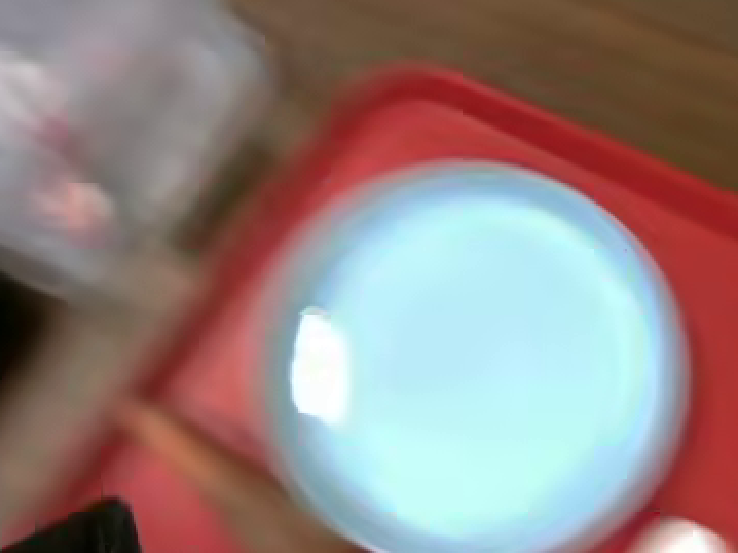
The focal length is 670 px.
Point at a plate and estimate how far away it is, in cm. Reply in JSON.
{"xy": [473, 364], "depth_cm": 30.8}
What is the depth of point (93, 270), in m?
0.351
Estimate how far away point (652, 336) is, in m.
0.295
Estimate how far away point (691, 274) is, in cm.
31.6
